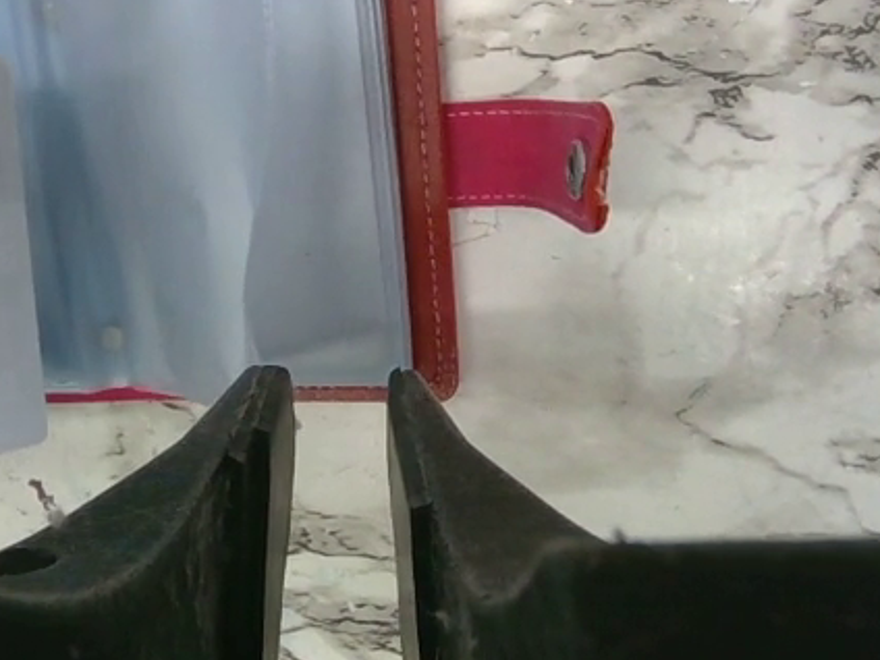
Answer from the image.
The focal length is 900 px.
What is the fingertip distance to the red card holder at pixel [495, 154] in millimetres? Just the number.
60

